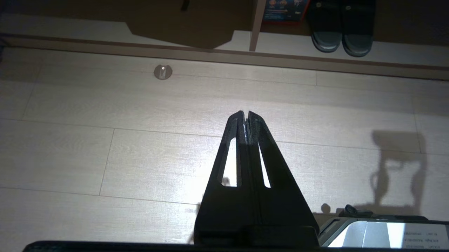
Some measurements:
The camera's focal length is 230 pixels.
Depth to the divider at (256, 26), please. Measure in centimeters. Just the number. 58.7
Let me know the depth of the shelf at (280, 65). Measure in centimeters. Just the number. 73.6
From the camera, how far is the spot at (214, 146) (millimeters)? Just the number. 674
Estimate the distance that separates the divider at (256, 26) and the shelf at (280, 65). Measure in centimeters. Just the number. 18.8
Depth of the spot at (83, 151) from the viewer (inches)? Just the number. 26.4
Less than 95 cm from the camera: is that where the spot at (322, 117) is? yes
